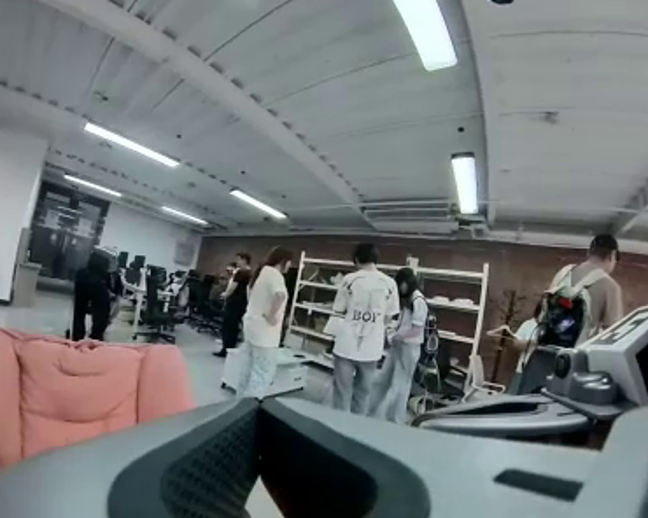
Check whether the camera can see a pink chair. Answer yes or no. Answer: yes
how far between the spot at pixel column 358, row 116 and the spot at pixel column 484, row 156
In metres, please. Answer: ~1.4 m
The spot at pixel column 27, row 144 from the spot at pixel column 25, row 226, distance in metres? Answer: ~1.3 m
